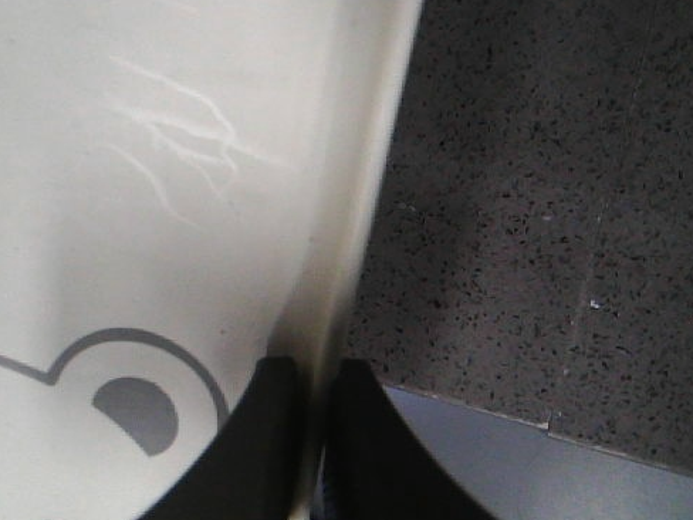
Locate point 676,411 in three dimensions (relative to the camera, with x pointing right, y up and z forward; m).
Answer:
(0.126, -0.058, 0.281)

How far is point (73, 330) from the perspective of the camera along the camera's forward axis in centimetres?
13.2

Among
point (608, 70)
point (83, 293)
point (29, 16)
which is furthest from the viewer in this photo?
point (608, 70)

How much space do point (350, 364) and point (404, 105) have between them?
184 mm

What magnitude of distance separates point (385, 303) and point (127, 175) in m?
0.172

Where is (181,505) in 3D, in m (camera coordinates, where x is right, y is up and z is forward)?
(-0.017, -0.026, 0.074)

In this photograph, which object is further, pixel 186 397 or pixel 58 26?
pixel 186 397

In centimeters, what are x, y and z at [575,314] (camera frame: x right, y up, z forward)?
(8.9, -2.1, 28.0)

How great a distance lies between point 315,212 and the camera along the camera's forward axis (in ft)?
0.391

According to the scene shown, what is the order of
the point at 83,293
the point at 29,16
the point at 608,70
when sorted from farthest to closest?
the point at 608,70 > the point at 83,293 > the point at 29,16

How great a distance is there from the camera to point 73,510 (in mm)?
139

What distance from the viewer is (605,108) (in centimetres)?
27.8

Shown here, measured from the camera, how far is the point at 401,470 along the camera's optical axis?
83 mm

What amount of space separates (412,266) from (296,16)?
179mm

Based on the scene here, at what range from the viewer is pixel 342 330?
117 millimetres

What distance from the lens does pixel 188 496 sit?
7.6cm

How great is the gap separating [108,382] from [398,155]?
174 mm

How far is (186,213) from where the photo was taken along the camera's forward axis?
0.411 ft

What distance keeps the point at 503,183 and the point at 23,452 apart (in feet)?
0.660

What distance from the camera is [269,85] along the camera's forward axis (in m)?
0.113

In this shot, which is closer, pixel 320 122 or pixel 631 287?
pixel 320 122
